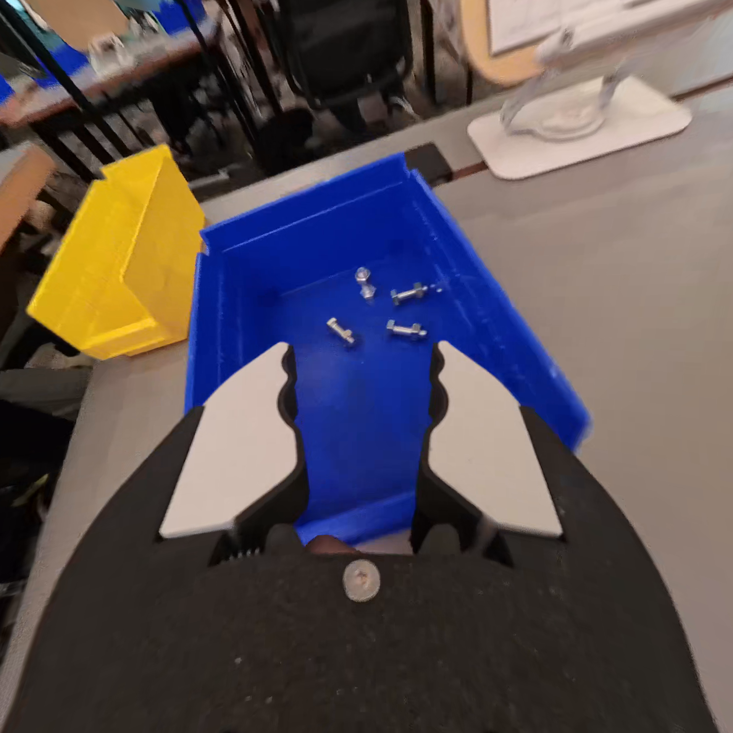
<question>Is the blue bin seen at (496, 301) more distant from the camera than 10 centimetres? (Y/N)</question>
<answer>Y.</answer>
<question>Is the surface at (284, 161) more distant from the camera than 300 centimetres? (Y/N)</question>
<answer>N.</answer>
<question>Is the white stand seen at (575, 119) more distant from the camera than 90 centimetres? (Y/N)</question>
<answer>N.</answer>
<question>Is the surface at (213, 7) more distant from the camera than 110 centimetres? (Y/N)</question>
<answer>Y.</answer>
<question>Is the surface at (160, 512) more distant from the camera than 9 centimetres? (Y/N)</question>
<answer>N.</answer>
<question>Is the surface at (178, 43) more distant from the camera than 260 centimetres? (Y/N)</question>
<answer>N.</answer>
